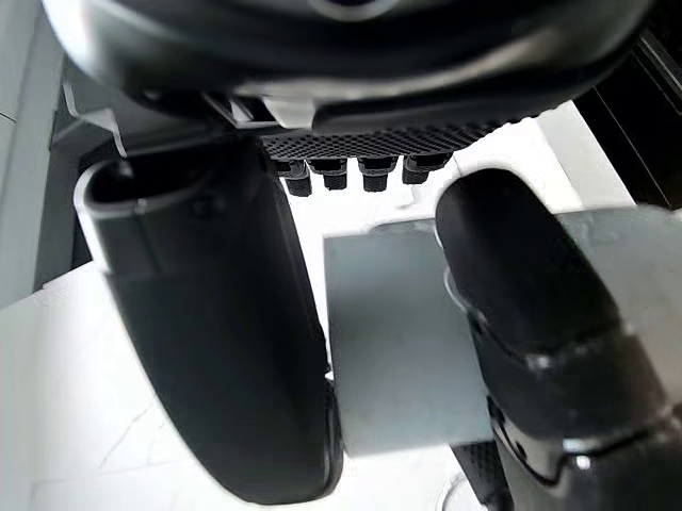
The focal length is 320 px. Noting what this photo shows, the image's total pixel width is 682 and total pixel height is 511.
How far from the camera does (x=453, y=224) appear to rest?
63 millimetres

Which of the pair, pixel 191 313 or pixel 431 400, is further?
pixel 431 400

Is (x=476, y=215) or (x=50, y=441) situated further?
(x=50, y=441)

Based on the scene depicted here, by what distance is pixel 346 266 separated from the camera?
84 mm

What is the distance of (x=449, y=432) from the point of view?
0.268 ft

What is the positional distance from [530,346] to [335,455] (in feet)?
0.160

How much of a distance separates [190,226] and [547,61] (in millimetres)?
58

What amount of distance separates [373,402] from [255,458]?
1.13 inches

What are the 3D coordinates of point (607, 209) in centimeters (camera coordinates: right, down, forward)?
(5.7, -1.1, 7.1)

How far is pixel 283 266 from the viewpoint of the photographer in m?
0.058

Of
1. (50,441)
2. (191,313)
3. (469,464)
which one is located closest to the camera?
(191,313)

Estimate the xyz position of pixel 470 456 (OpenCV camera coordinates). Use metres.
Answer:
(0.043, 0.068, 0.111)

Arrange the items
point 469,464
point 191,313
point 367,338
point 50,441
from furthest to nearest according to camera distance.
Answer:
point 50,441 → point 469,464 → point 367,338 → point 191,313

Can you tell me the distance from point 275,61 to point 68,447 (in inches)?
51.87

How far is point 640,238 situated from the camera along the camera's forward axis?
0.064 m

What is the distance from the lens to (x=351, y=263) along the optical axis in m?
0.084

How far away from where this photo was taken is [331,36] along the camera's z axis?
0.041 metres

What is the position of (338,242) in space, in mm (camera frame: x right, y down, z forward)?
(-2, -5, 90)

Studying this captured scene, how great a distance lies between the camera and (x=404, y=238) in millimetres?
87

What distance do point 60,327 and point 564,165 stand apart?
1466mm

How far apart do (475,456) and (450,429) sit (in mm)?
43

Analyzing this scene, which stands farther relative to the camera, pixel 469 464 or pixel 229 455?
pixel 469 464

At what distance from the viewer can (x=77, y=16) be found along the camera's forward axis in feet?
0.135
